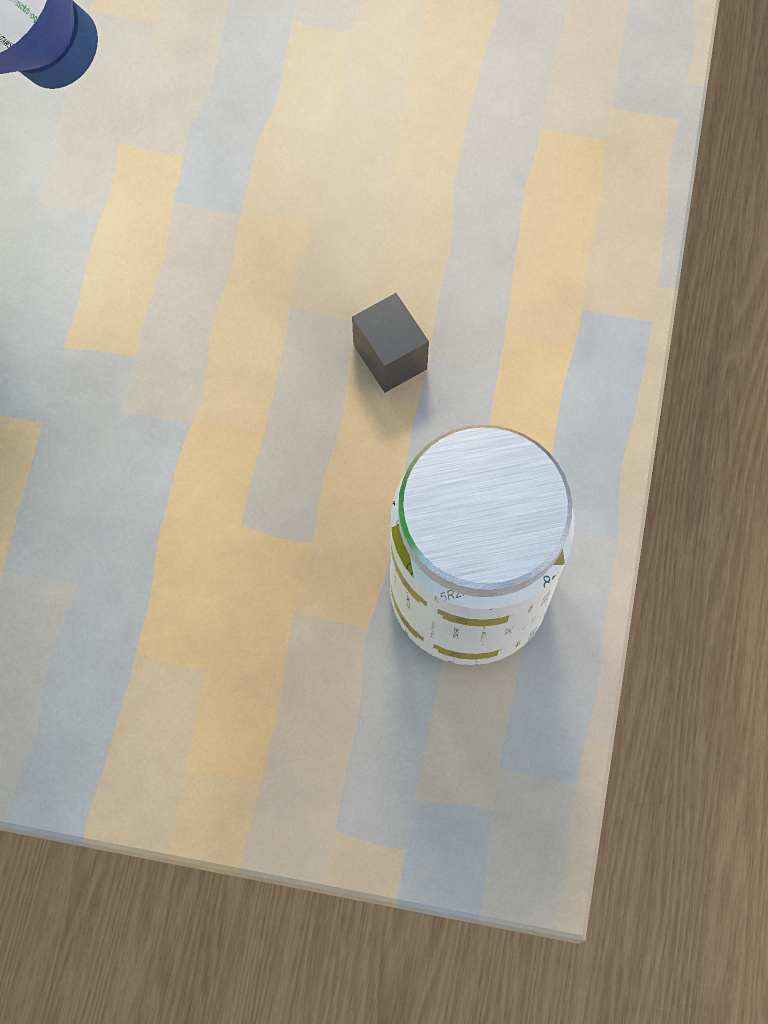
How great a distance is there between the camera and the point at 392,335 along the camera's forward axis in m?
0.708

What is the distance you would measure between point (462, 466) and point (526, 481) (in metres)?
0.026

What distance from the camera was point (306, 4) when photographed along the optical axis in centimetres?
80.6

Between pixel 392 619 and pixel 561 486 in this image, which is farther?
pixel 392 619

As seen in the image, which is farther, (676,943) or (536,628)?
(676,943)

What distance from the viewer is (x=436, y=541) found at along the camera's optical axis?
0.579 metres

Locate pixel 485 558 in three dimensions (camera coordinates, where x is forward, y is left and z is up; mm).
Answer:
(577, -39, -18)

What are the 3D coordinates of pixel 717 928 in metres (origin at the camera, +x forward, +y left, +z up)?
(1.263, -0.279, -0.349)

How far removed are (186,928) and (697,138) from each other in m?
0.797

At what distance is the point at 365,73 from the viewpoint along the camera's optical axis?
79.2cm

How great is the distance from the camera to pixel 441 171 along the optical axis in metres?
0.773

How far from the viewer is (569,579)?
2.309ft

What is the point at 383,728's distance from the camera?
68.2 cm

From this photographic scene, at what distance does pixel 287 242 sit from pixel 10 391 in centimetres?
15.6

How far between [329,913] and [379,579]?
64.3 centimetres

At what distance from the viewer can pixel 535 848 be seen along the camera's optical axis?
26.16 inches

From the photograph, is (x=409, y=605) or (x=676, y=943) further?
(x=676, y=943)
